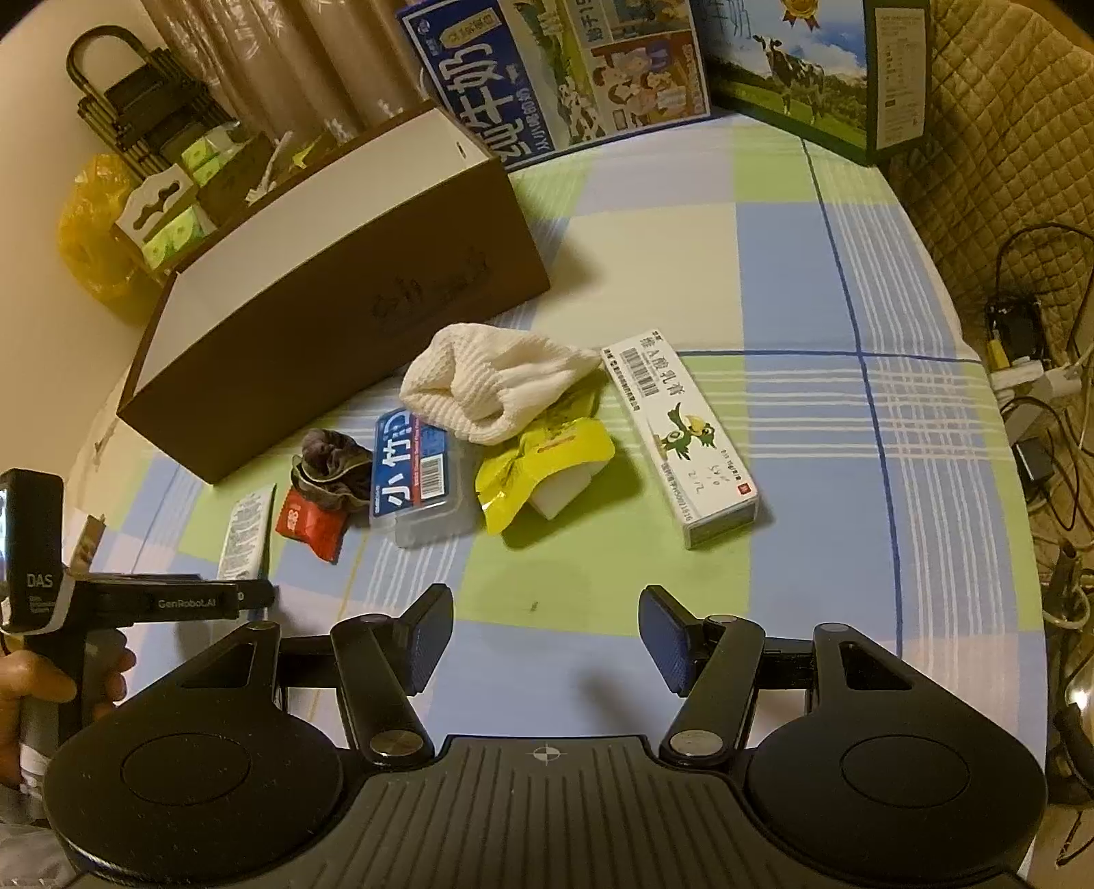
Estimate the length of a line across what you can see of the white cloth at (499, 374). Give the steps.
True span ≈ 6.4 cm
Edges: (480, 443), (513, 329)
Span in pixels = √((513 − 480)² + (443 − 329)²) = 119 px
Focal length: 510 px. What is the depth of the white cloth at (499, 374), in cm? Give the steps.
Distance from the camera = focal length × true span ÷ span in pixels = 510 × 6.4 ÷ 119 = 27.4 cm
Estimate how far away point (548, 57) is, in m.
0.38
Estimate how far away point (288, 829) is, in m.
0.04
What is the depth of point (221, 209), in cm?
99.2
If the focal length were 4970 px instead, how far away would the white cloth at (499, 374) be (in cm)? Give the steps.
Distance from the camera = focal length × true span ÷ span in pixels = 4970 × 6.4 ÷ 119 = 267.3 cm
